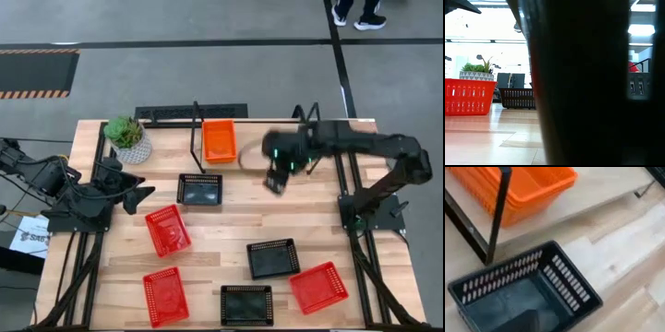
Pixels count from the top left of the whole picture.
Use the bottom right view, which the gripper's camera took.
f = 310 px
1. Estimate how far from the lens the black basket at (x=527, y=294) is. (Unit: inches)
16.6 in
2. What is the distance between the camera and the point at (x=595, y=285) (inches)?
18.8 in
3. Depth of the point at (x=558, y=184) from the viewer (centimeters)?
39.1 cm
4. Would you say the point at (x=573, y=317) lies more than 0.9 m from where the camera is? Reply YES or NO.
NO
